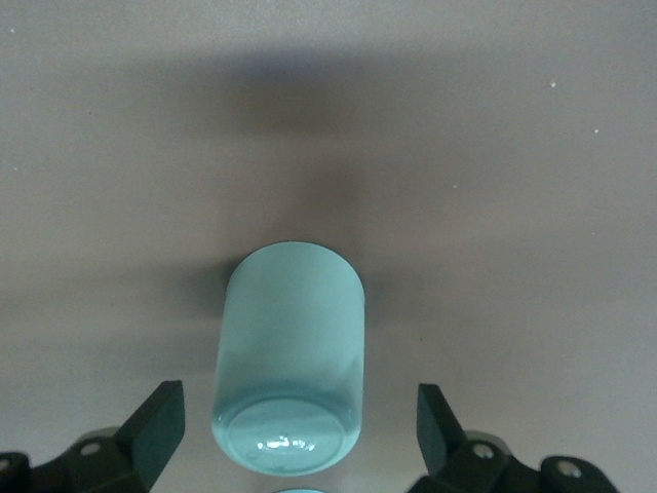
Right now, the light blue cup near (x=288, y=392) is 3 centimeters from the gripper tips.
